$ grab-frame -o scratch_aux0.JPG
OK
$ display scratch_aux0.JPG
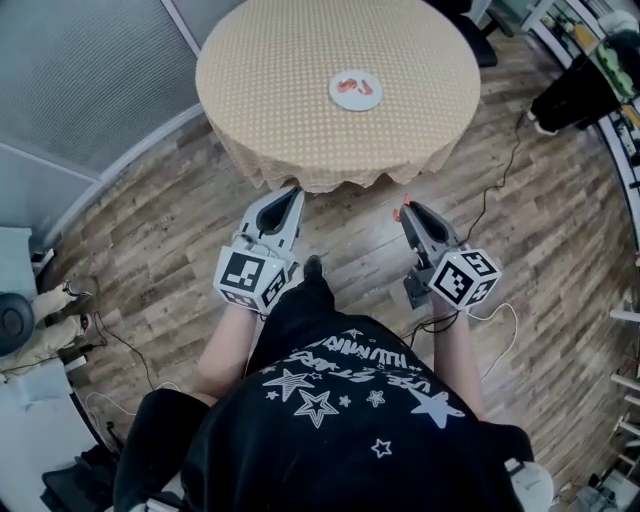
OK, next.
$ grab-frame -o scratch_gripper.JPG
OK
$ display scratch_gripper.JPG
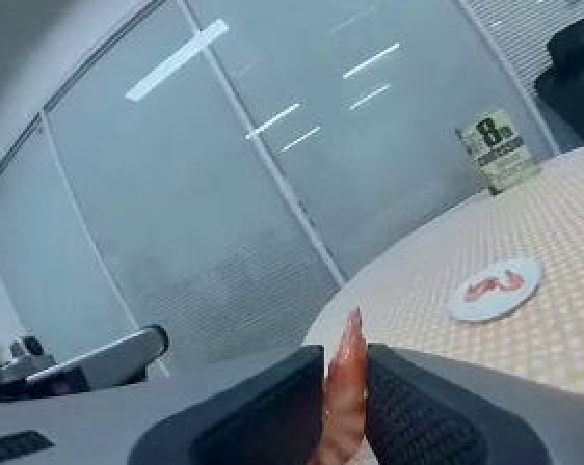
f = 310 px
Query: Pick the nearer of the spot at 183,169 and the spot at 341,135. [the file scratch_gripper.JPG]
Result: The spot at 341,135.
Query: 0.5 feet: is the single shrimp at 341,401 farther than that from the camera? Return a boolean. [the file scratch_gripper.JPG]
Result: False
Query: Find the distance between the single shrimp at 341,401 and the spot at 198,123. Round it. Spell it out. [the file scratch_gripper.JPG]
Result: Five feet.
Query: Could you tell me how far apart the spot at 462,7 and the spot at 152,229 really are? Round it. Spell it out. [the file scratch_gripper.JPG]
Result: Six feet.
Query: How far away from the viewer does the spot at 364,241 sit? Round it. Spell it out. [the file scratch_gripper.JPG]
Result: Four feet.
